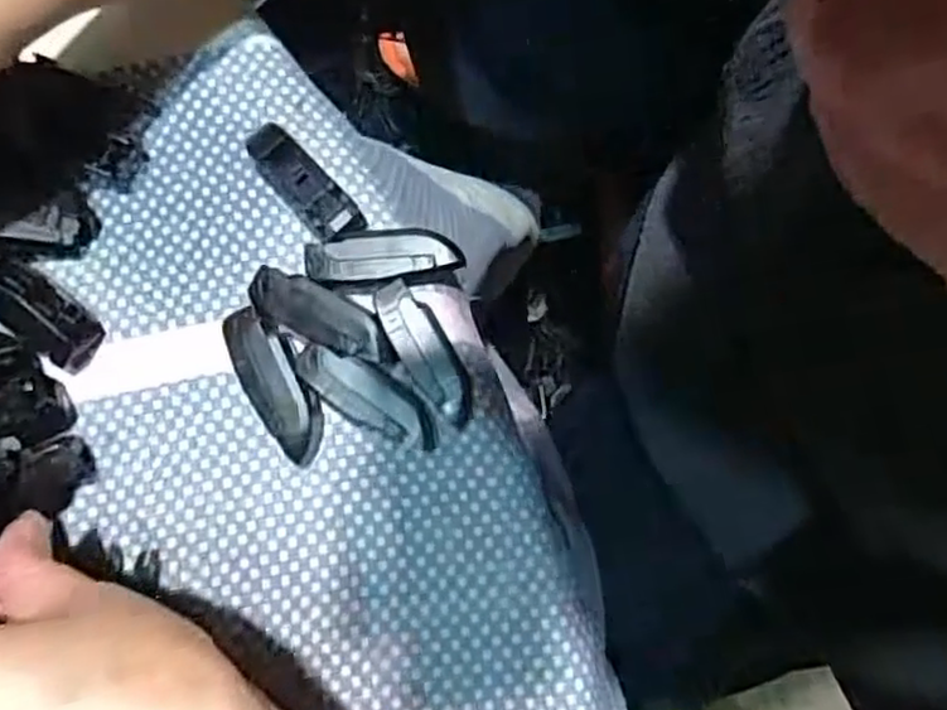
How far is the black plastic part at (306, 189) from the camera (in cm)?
30.8
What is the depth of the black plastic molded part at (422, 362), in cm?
29.5
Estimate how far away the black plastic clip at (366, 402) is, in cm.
29.3
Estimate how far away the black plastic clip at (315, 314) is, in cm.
29.4
